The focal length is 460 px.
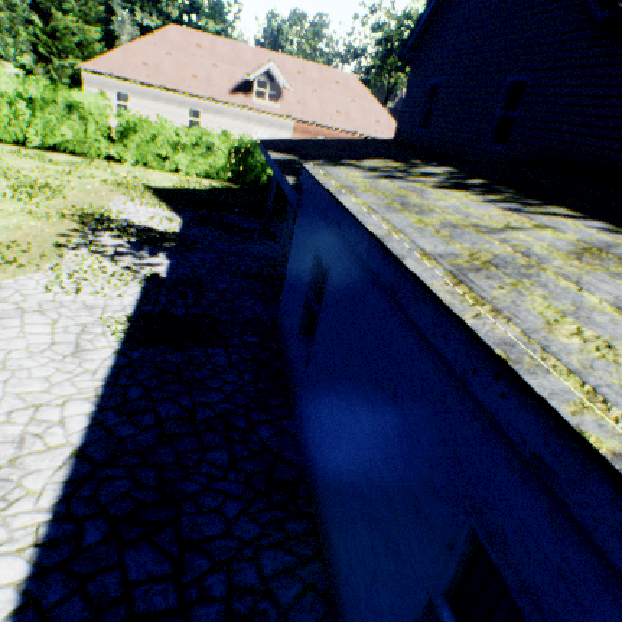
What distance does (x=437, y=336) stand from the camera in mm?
3024

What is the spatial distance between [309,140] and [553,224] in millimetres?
13964

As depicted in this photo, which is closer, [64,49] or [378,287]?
[378,287]

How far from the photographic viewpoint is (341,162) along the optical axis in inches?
333

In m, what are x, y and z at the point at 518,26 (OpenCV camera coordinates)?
(5.00, -6.77, 11.14)

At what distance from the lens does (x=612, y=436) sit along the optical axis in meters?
1.67

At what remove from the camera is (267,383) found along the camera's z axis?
7.96m

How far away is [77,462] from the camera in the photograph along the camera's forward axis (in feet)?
18.3

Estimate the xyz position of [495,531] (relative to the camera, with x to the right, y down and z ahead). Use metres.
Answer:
(0.96, 1.15, 2.30)

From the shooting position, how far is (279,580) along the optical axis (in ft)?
15.2

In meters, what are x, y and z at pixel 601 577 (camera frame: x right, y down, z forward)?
(1.12, 1.04, 1.68)

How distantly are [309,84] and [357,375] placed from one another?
129ft

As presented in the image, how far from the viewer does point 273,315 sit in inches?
418

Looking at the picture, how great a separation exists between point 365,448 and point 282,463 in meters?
2.36

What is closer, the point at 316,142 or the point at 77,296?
the point at 77,296

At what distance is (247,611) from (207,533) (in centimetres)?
98

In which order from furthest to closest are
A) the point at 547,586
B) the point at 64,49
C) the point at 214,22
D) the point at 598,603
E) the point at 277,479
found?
the point at 214,22 > the point at 64,49 > the point at 277,479 > the point at 547,586 > the point at 598,603

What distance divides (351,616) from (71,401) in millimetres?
4732

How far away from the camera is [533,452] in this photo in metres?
2.04

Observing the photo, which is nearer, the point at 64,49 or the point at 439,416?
the point at 439,416

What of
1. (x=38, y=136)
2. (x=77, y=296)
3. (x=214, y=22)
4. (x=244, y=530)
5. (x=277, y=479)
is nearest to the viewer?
(x=244, y=530)

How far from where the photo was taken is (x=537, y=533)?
2.03m

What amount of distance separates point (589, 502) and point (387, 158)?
12489 millimetres
